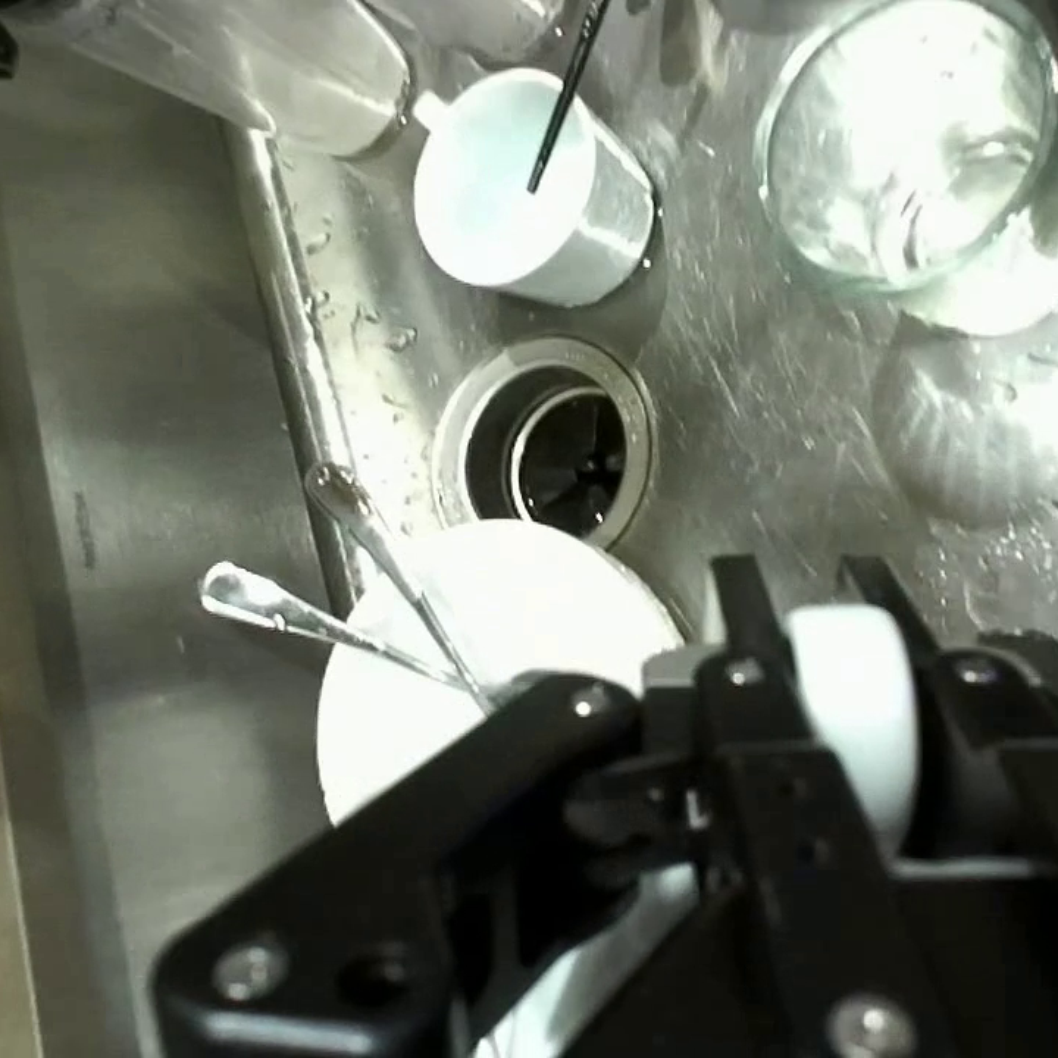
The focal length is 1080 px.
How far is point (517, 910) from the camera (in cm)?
11.1
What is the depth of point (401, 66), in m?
0.523
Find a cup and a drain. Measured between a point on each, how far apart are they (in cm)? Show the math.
Cup: pixel (550, 244), depth ≈ 42.2 cm
Drain: pixel (542, 443), depth ≈ 49.1 cm
Difference in the image plane ≈ 7.2 cm
Depth difference = 49.1 − 42.2 = 6.9 cm
Total distance = √(difference in the image plane² + depth difference²) = √(7.2² + 6.9²) = 10.0 cm
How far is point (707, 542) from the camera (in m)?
0.450
